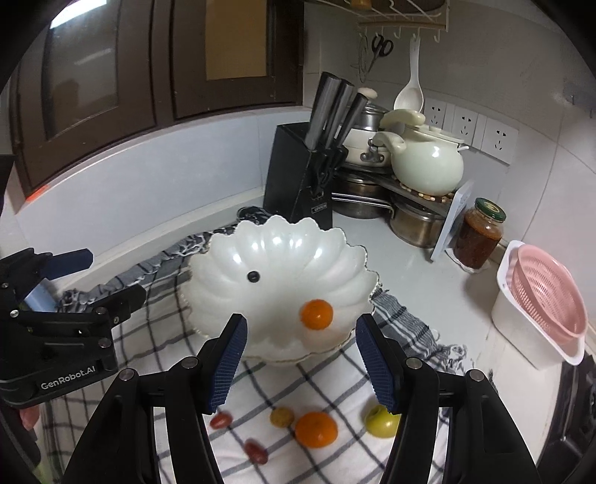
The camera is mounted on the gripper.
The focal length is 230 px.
which is deeper the small dark fruit located at (253, 276) or the orange fruit located at (317, 315) small dark fruit
which is deeper the checked cloth located at (324, 380) or the sauce jar located at (481, 235) sauce jar
which is deeper the green fruit located at (381, 422) or the cream kettle located at (428, 164) cream kettle
which is deeper the surface at (275, 387) or the white scalloped bowl located at (276, 253) white scalloped bowl located at (276, 253)
which is deeper the surface at (234, 299) or the surface at (370, 385) surface at (234, 299)
What depth does the camera see the black knife block located at (302, 179) at? Measure in inches. 15.4
